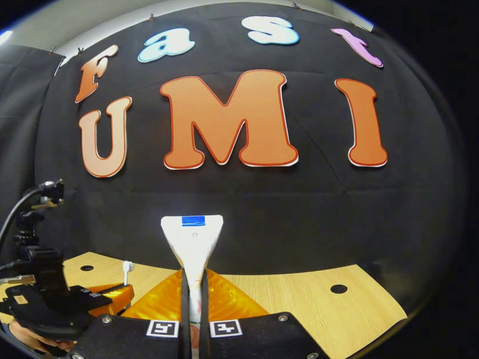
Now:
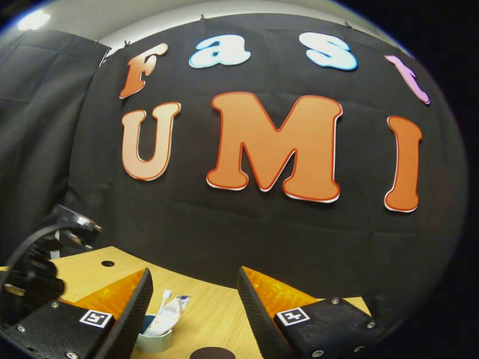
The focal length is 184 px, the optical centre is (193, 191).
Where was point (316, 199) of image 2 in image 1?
[276, 164]
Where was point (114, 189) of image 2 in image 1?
[81, 193]
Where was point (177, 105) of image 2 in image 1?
[128, 99]
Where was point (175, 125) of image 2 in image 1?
[128, 118]
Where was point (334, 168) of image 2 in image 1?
[287, 132]
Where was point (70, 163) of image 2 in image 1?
[35, 173]
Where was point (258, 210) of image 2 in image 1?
[220, 186]
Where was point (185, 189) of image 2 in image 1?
[146, 178]
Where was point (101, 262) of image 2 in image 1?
[81, 267]
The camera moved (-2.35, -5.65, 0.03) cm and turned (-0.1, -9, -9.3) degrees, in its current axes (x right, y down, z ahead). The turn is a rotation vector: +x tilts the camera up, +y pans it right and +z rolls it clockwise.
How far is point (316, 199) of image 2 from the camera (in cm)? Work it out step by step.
Match in image 1: (276, 164)
Lens distortion: too large to triangulate
Estimated depth: about 36.9 cm
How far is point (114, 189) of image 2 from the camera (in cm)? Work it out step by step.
Match in image 1: (81, 193)
Lens distortion: too large to triangulate
Estimated depth: about 74.2 cm
